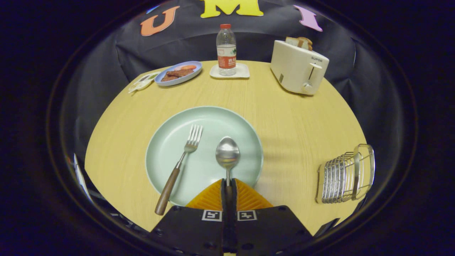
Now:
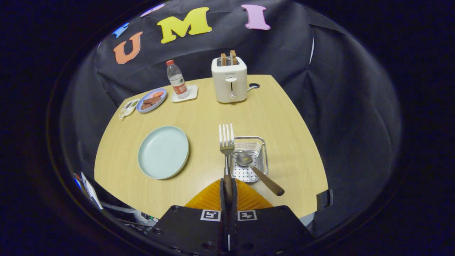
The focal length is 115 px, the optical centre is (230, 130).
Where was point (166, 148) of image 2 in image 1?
[207, 147]
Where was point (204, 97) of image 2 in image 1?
[260, 80]
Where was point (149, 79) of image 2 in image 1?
[176, 53]
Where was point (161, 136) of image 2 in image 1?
[197, 123]
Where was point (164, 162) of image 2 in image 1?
[203, 174]
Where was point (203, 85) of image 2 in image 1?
[253, 67]
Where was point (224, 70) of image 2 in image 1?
[309, 53]
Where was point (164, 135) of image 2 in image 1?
[203, 122]
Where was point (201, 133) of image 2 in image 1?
[272, 129]
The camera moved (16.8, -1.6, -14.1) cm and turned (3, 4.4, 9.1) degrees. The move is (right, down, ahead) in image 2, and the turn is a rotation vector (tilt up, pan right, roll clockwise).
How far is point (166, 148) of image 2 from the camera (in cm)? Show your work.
In image 1: (207, 147)
Lens distortion: too large to triangulate
Depth by eye ≈ 34.2 cm
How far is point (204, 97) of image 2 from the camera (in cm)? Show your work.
In image 1: (260, 80)
Lens distortion: too large to triangulate
Depth by eye ≈ 50.7 cm
